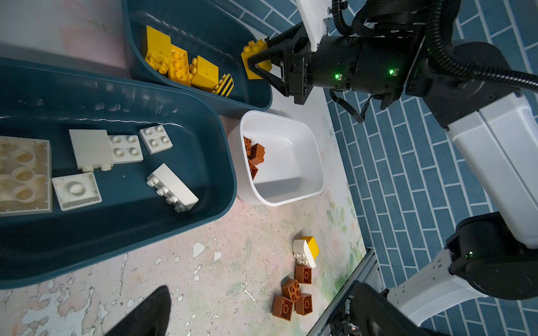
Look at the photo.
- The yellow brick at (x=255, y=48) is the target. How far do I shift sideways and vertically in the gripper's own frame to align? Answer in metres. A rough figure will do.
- The in-plane displacement from the gripper axis to the yellow brick at (x=255, y=48) amounts to 0.01 metres to the left and 0.13 metres up.
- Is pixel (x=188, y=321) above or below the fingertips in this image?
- In the image, pixel (x=188, y=321) is below the fingertips.
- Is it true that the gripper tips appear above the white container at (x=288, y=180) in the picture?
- No.
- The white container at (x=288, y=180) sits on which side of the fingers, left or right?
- Right, as far as I can tell.
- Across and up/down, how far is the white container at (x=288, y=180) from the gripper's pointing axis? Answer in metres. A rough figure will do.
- Move the gripper 0.07 metres to the right and 0.12 metres down.
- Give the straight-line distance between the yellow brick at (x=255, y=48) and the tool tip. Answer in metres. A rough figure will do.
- Something like 0.29 metres.
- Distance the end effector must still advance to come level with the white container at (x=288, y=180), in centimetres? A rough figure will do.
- Roughly 36 centimetres.
